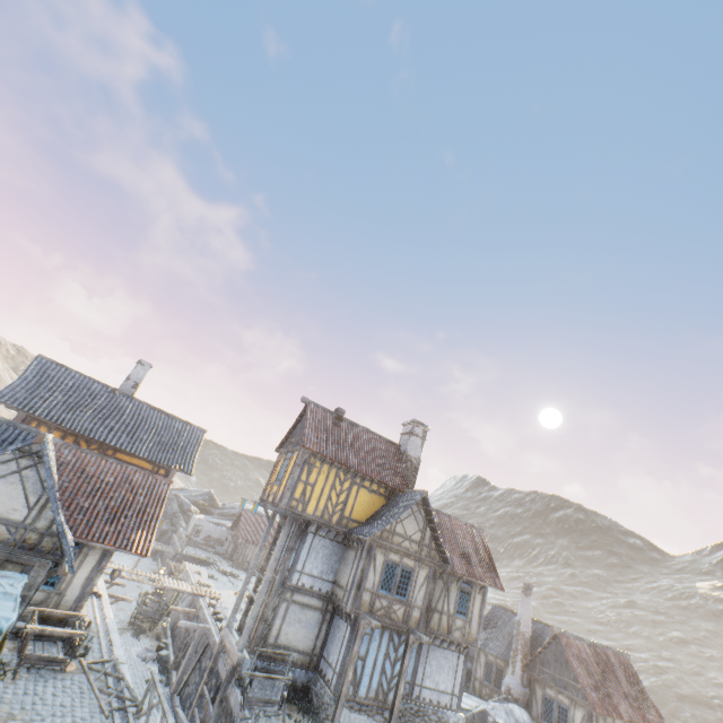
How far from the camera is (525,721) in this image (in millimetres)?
20594

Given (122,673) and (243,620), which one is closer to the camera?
(122,673)

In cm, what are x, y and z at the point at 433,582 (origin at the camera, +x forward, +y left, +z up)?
(1798, -357, -1099)

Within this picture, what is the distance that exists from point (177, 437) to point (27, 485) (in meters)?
13.1

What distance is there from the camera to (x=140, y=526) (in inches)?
633

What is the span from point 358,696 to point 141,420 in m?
18.3

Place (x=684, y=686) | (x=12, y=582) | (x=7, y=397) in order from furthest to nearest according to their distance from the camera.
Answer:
(x=684, y=686) > (x=7, y=397) > (x=12, y=582)

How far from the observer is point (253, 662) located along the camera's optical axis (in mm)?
14219

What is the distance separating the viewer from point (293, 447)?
2028 cm

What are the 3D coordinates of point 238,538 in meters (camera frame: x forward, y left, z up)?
(42.50, 14.41, -20.79)

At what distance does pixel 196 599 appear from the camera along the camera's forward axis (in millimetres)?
25484

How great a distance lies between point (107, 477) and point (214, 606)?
13081 mm

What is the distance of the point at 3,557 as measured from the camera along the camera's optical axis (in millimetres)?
9633

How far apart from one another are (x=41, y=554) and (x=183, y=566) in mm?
28649

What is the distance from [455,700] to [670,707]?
4751 centimetres

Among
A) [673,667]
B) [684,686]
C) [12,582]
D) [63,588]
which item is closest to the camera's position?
[12,582]

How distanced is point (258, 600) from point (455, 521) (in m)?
12.6

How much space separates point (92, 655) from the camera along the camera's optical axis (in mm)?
13453

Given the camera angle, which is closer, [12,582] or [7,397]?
[12,582]

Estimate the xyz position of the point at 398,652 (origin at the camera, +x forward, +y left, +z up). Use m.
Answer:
(16.52, -1.68, -13.29)

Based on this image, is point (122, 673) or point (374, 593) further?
point (374, 593)

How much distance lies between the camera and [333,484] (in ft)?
61.8

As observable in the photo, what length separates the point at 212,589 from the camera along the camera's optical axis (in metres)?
28.5
